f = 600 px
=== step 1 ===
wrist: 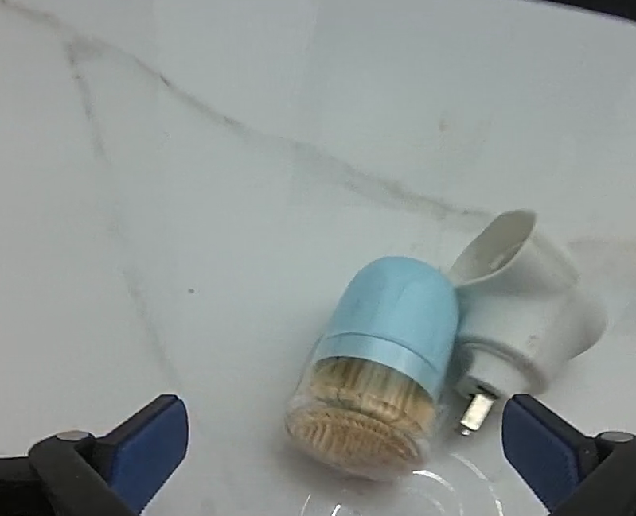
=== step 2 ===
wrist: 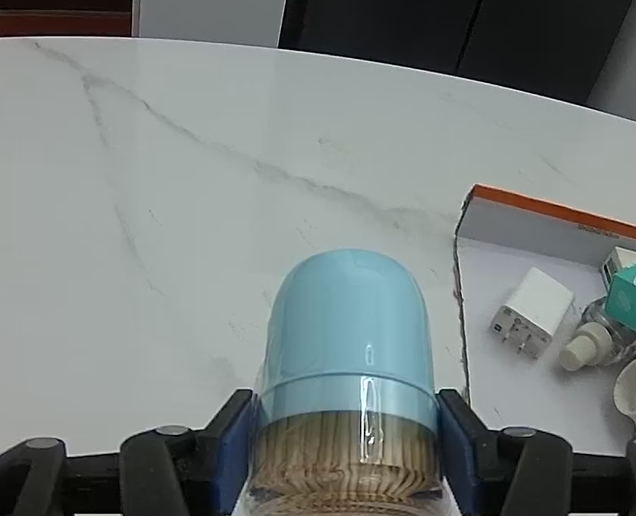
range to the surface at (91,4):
2085 millimeters.
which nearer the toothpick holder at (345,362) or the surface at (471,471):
The surface at (471,471).
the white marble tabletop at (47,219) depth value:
389 millimeters.
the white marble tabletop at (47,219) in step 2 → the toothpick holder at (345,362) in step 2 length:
328 millimeters.
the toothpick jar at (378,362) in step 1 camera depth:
191 millimeters.
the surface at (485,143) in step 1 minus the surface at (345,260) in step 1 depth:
58 millimeters.
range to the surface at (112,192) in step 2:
420 millimeters.
